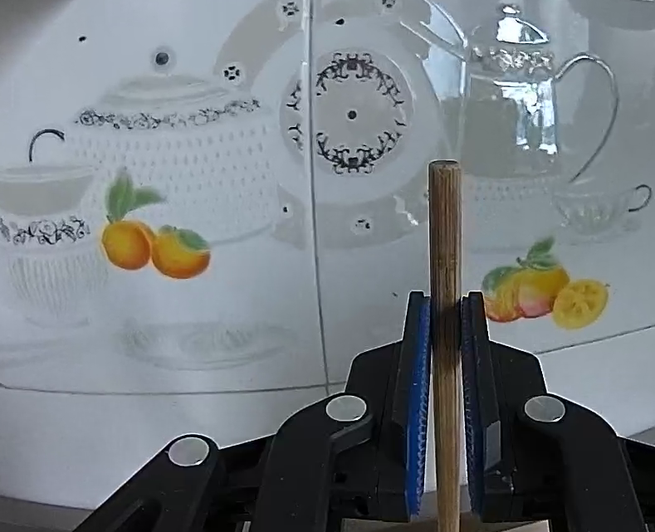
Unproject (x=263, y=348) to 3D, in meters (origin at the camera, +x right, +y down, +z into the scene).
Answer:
(-0.040, 0.050, 0.308)

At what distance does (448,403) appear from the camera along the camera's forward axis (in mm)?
121

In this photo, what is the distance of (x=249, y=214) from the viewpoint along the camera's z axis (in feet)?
0.926

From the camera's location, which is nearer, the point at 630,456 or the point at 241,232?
the point at 630,456

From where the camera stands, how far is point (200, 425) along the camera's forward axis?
1.059 ft

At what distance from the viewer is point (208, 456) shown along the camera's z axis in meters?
0.077

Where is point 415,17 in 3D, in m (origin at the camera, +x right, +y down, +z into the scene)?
(0.045, -0.137, 0.255)

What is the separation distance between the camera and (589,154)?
289 mm

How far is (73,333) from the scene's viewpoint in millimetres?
295

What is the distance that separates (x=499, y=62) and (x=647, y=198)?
14.9 centimetres

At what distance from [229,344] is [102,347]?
84 millimetres

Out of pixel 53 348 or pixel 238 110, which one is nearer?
pixel 238 110

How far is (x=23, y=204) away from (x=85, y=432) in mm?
156

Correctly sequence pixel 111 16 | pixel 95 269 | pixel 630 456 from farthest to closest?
pixel 95 269 > pixel 111 16 > pixel 630 456

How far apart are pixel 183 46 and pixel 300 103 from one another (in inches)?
2.88

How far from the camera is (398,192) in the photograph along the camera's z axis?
28.6 cm

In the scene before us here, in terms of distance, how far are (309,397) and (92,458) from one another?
6.77 inches

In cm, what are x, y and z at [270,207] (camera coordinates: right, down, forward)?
(-3.2, -3.1, 28.2)

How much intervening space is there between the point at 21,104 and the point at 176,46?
0.103 m

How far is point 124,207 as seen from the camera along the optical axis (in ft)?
0.901

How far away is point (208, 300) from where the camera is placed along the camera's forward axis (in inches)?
11.64

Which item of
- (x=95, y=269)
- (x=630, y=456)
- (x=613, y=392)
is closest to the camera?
(x=630, y=456)
